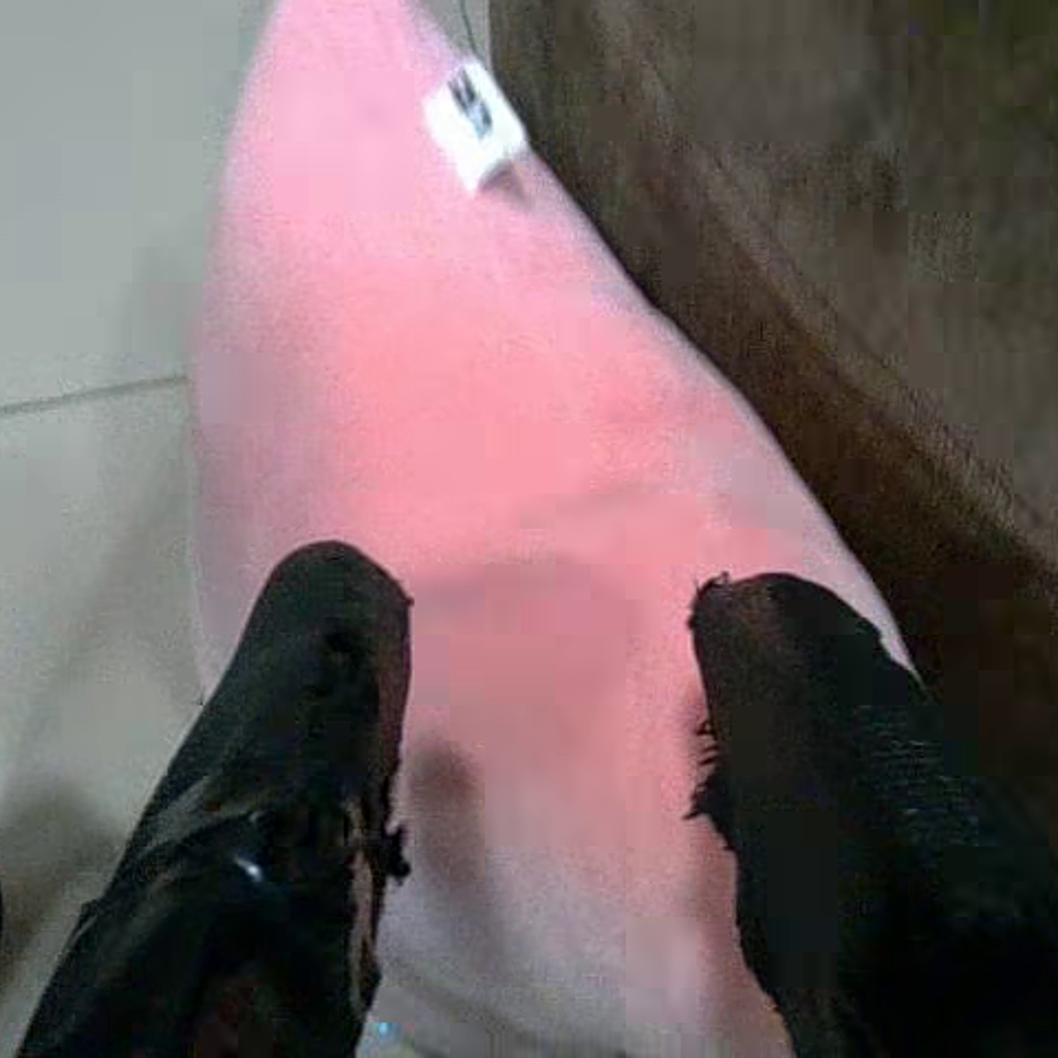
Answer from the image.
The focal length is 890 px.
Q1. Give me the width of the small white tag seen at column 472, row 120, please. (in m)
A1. ~0.017 meters

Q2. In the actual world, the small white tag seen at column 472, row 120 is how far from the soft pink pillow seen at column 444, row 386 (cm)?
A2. ~6.3 centimeters

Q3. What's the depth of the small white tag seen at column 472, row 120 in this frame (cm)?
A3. ~20.0 centimeters

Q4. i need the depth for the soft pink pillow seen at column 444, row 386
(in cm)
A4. ~18.7 centimeters

